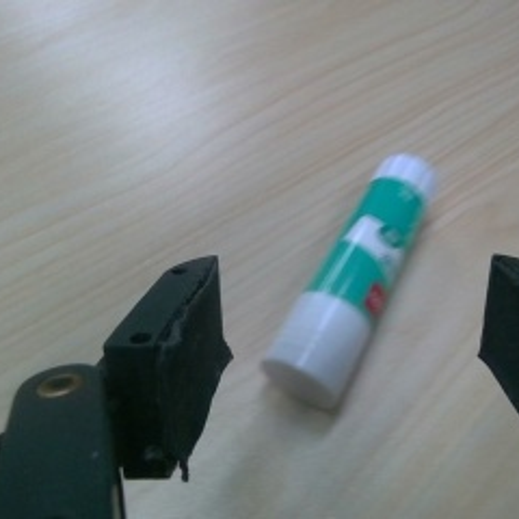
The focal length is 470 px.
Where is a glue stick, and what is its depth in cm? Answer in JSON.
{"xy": [310, 362], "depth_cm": 13.3}
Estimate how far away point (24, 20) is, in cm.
26.9
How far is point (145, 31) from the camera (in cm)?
26.8
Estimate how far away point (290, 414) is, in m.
0.150
